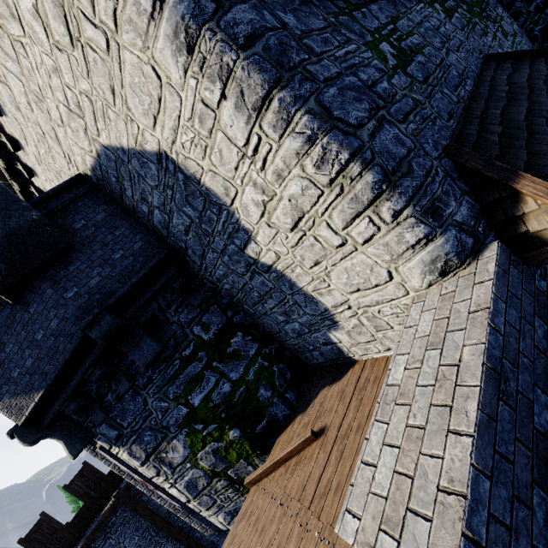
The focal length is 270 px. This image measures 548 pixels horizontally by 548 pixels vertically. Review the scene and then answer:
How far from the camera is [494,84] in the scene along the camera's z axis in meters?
4.72

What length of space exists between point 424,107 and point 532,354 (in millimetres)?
3185

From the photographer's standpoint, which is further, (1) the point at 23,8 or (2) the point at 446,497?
(1) the point at 23,8

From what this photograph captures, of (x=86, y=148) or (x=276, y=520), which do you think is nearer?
(x=276, y=520)

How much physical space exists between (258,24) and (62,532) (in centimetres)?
1851

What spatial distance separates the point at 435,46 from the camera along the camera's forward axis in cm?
471

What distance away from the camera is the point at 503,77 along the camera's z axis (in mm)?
4852

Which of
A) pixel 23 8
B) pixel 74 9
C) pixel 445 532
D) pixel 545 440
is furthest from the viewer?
pixel 23 8

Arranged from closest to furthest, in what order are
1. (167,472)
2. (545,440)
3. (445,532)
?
(445,532) → (545,440) → (167,472)

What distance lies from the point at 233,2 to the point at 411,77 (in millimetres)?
2566

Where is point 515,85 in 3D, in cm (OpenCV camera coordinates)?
(409, -319, 463)

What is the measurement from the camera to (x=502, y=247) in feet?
9.45

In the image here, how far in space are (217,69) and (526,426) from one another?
414 cm

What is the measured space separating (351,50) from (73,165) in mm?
5907

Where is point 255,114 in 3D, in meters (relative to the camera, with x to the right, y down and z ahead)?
(-0.20, -1.70, 2.92)

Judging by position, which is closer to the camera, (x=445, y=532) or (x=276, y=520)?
(x=445, y=532)

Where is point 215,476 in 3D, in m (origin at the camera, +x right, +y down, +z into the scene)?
(-1.35, 4.66, 6.31)

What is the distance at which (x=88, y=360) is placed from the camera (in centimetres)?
539

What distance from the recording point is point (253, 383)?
6305mm

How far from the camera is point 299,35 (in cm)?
303

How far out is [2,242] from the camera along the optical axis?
4.57m

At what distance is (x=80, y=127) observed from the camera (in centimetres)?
472

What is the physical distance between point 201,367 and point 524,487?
17.5ft
